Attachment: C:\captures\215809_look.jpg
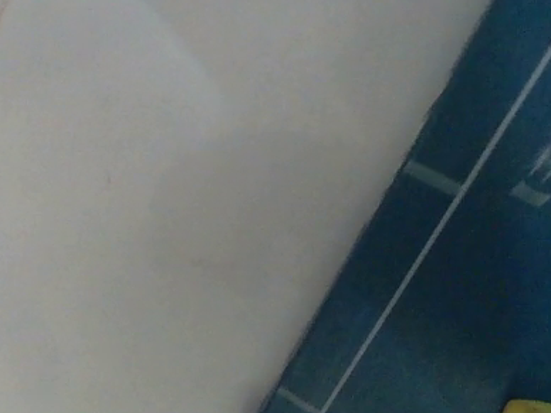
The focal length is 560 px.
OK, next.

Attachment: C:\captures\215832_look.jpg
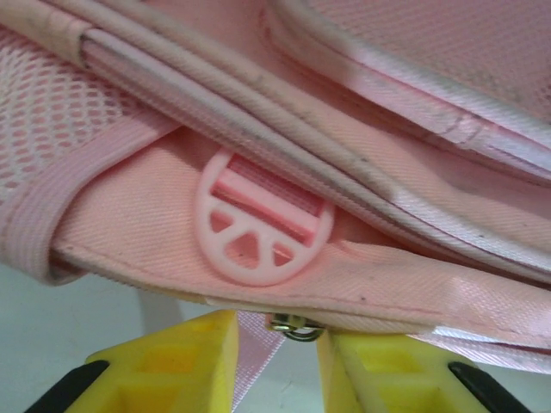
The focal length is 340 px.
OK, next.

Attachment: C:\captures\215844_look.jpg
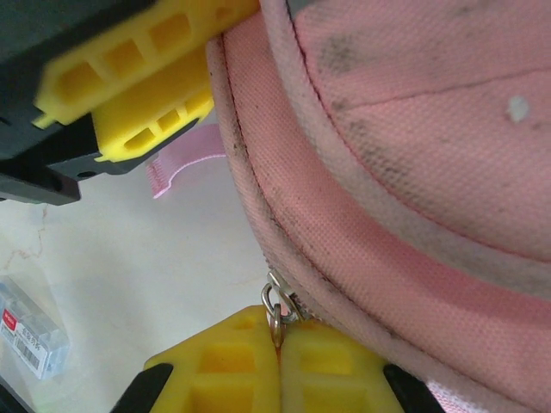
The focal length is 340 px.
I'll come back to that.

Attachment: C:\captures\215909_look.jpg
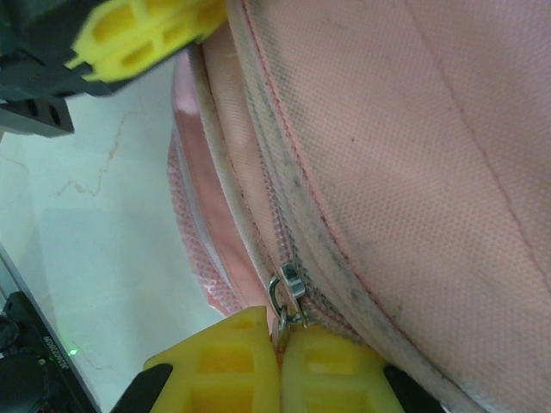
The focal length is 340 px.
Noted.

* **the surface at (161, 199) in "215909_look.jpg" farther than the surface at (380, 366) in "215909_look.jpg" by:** 8.7 inches
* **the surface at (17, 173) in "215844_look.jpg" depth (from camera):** 3.5 inches
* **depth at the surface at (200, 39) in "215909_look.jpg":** 3.9 inches
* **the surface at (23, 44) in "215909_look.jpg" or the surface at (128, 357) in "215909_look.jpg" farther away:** the surface at (128, 357) in "215909_look.jpg"
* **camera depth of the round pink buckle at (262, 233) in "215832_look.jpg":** 3.0 inches
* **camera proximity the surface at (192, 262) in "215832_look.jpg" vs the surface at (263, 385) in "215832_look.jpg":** the surface at (192, 262) in "215832_look.jpg"
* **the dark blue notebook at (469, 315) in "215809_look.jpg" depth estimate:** 3.7 inches
